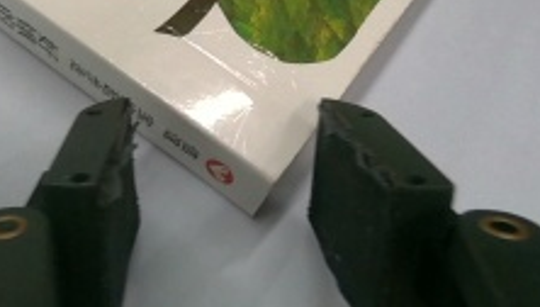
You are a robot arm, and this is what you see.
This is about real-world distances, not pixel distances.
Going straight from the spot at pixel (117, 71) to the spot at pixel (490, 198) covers 8.9 centimetres.
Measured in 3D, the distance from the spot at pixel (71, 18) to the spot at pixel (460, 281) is 8.6 centimetres.
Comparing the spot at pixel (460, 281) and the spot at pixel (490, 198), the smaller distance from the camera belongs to the spot at pixel (460, 281).
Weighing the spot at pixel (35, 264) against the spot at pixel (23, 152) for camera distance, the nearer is the spot at pixel (35, 264).
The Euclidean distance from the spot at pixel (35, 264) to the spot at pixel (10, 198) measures 4.9 centimetres.
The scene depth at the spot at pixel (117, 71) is 10.3 centimetres.
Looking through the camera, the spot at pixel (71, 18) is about 10.5 centimetres away.
